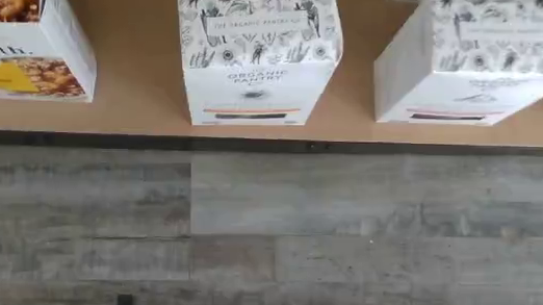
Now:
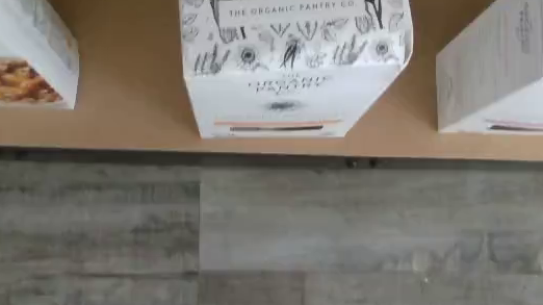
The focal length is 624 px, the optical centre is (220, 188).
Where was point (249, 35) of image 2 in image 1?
[228, 41]
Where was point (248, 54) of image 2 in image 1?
[227, 54]
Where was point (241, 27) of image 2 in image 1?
[223, 36]
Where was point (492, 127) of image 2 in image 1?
[413, 116]
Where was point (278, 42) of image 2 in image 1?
[248, 46]
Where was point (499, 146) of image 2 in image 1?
[423, 131]
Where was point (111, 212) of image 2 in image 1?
[119, 188]
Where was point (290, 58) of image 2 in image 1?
[257, 57]
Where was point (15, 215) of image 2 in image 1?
[40, 190]
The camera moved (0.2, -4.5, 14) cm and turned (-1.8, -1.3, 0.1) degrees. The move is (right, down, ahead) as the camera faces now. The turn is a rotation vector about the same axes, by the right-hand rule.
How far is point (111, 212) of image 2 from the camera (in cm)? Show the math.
Match in image 1: (119, 188)
Lens distortion: small
With the camera's turn undone = (119, 188) rotated by (1.8, 1.3, -0.1) degrees = (133, 169)
Disparity in y = 169 - 212 = -43 px
Pixels from centre = 169 - 188 = -19 px
Depth = (focal length * move down - pixels from centre * move ahead) / disparity = (624 * (-4.5) - (-19) * 14) / (-43) = (-2808 - (-266)) / (-43) = -2542 / (-43) = 59.1 cm
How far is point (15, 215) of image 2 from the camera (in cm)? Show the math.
Match in image 1: (40, 190)
Lens distortion: small
With the camera's turn undone = (40, 190) rotated by (1.8, 1.3, -0.1) degrees = (55, 171)
Disparity in y = 171 - 215 = -44 px
Pixels from centre = 171 - 188 = -17 px
Depth = (focal length * move down - pixels from centre * move ahead) / disparity = (624 * (-4.5) - (-17) * 14) / (-44) = (-2808 - (-238)) / (-44) = -2570 / (-44) = 58.4 cm
